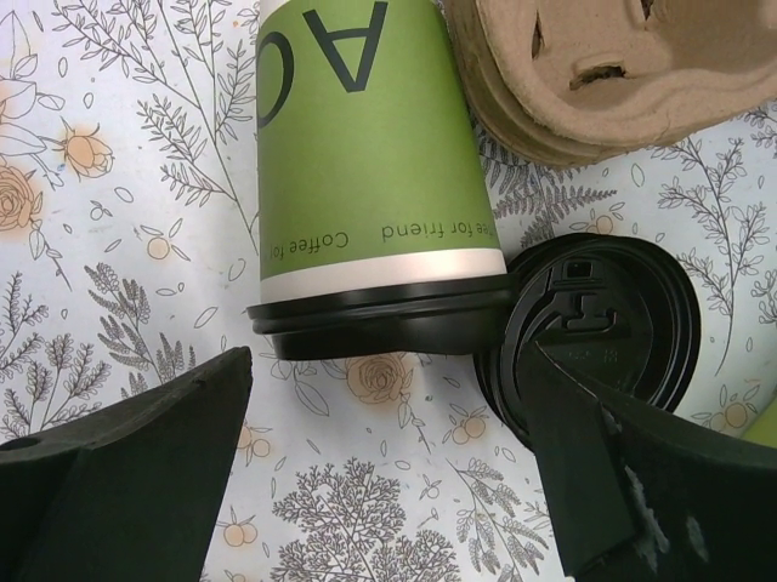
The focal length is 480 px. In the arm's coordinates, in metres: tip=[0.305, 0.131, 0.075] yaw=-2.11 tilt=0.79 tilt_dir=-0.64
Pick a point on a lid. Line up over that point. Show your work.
Lid: at (611, 303)
Going straight down, the gripper lands at: (372, 327)
Offset right in the image ~ 0.096 m
Offset up in the image ~ 0.012 m
Image right, in the arm's axes = (cos(yaw), sin(yaw)) = (cos(-2.11), sin(-2.11)) = (-0.513, -0.858)
Image up, in the arm's axes = (-sin(yaw), cos(yaw)) = (0.858, -0.513)
Move = offset right * image right + offset up * image up = 0.096 * (-0.513, -0.858) + 0.012 * (0.858, -0.513) = (-0.039, -0.089) m
New position = tip + move = (0.305, 0.131) + (-0.039, -0.089) = (0.266, 0.042) m
Length of the move = sqrt((-0.039)**2 + (-0.089)**2) = 0.097 m
Lined up before the move (within 0.02 m)? 0.097 >= 0.02, so no
